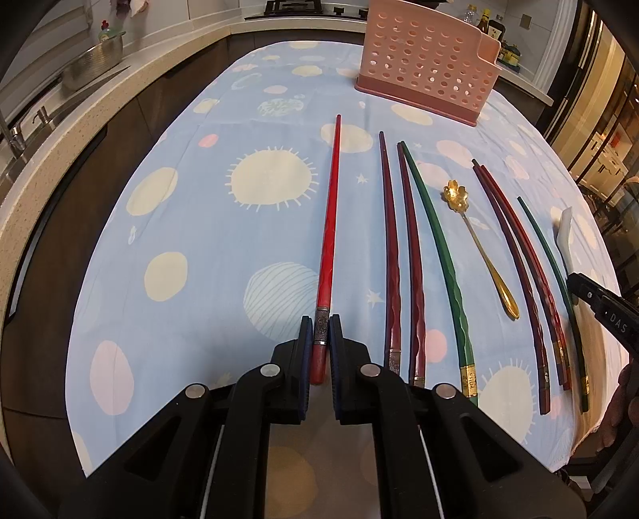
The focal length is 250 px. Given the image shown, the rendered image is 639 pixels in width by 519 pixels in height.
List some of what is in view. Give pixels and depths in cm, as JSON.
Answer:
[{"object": "red chopstick", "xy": [330, 232], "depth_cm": 15.4}]

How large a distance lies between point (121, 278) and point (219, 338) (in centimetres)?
9.0

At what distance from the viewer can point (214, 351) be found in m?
0.115

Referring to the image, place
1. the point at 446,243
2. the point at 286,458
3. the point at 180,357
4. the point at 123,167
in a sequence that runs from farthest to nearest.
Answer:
the point at 123,167, the point at 446,243, the point at 180,357, the point at 286,458

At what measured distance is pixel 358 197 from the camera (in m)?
0.171

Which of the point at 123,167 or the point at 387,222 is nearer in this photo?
the point at 387,222

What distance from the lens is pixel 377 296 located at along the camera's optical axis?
5.39 inches

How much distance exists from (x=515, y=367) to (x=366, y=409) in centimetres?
13.2

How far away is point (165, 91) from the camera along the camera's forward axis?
1.127 feet

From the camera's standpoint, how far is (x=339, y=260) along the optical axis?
0.147m

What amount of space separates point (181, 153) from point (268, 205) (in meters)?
0.118

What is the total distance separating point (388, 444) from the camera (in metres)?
0.044

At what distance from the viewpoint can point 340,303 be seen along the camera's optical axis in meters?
0.134

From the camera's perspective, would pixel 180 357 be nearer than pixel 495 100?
Yes

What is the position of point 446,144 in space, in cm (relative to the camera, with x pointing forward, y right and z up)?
(22.3, 13.9, 12.6)

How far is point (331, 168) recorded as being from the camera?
184 mm

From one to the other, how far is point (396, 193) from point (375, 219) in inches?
1.34

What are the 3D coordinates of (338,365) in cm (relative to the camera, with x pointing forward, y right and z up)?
(8.1, 0.7, -3.8)
